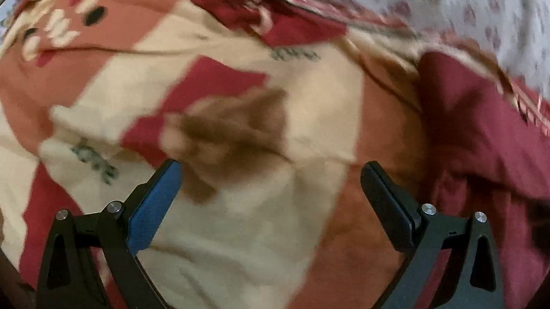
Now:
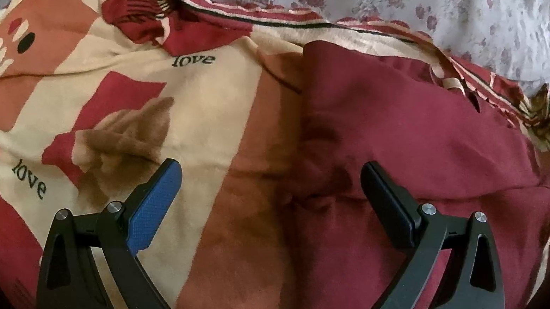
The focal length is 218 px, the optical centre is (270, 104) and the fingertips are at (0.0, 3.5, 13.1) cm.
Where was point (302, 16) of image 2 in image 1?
[392, 23]
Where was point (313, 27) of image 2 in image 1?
[401, 36]
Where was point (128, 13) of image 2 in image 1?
out of view
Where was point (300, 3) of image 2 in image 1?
[389, 11]
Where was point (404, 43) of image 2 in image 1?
[474, 60]
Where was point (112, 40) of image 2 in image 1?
[200, 24]
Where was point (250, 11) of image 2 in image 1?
[343, 12]
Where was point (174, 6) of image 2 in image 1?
out of view
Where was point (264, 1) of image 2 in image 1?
[356, 5]
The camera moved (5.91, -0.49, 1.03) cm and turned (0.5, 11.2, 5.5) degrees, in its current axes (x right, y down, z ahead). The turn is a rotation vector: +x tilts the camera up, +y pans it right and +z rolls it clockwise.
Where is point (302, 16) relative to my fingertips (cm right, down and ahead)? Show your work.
Match in image 1: (392, 23)
Lens distortion: too large to triangulate
Depth: about 25.4 cm
Right of the camera: about 4.0 cm
Down from the camera: about -11.0 cm
Offset = (right, down, depth) - fingertips = (4.0, -11.0, 25.4) - (0.0, 3.5, 13.1) = (4.0, -14.5, 12.3) cm
Between the fingers? no
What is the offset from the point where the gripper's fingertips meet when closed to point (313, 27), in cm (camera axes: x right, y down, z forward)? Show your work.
Match in image 1: (401, 36)
Lens distortion: too large to triangulate
Depth: about 24.4 cm
Right of the camera: about 5.0 cm
Down from the camera: about -9.1 cm
Offset = (right, down, depth) - fingertips = (5.0, -9.1, 24.4) - (0.0, 3.5, 13.1) = (5.0, -12.6, 11.3) cm
Between the fingers? no
